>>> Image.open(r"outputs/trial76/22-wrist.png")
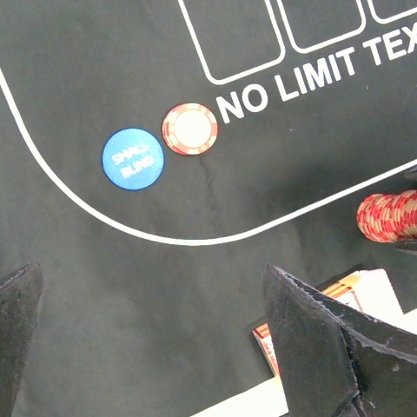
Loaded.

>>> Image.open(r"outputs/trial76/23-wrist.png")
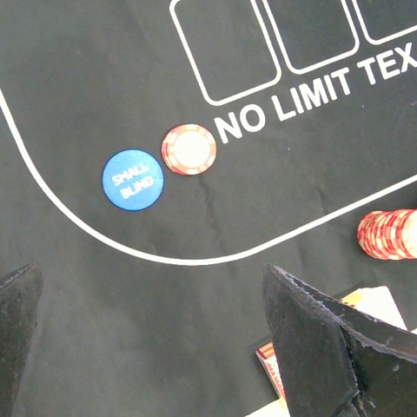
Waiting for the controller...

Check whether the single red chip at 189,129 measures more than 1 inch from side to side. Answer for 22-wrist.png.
Yes

